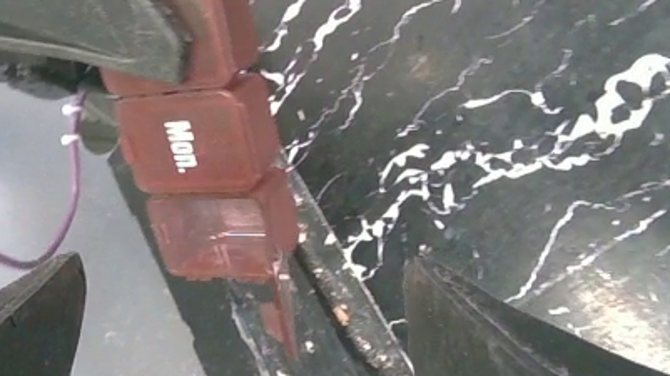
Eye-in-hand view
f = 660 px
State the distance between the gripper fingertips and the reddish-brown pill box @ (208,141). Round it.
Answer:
0.04 m
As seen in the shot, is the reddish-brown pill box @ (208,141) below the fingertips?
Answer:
no
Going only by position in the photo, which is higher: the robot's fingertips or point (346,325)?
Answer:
the robot's fingertips
